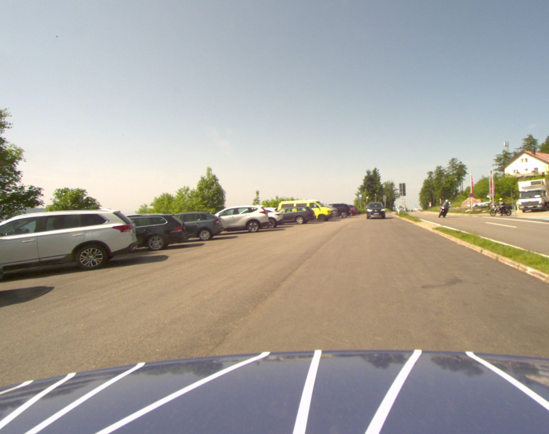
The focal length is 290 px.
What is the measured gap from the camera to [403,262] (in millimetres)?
7596

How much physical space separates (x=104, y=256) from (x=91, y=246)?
1.83 ft

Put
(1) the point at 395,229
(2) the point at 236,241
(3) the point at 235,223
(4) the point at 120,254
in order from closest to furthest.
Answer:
1. (4) the point at 120,254
2. (2) the point at 236,241
3. (1) the point at 395,229
4. (3) the point at 235,223

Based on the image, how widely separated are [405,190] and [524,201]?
15.9 m

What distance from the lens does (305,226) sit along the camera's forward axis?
21.0m

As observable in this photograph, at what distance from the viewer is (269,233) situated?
59.5 ft

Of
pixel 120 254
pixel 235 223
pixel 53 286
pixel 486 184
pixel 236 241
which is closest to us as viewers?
pixel 53 286

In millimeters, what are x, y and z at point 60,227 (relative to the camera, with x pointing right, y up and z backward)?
(-5523, -246, -8816)

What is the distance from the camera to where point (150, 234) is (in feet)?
40.4

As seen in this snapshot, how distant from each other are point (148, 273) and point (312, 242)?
6292 millimetres

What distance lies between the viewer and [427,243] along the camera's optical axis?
10443 mm

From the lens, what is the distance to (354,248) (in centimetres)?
1028

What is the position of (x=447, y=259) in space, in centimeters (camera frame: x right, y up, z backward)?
(484, -119, -760)

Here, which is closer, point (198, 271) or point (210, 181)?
point (198, 271)

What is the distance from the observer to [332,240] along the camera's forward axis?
499 inches

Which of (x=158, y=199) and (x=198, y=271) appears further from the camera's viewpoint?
(x=158, y=199)

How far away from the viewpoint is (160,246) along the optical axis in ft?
41.9

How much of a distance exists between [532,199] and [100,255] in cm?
3943

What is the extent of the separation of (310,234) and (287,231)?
2925mm

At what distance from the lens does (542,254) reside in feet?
24.0

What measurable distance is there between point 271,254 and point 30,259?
6233 mm

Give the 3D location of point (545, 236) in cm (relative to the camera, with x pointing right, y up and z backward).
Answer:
(1126, -83, -1067)

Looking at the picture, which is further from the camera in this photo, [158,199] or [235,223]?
[158,199]
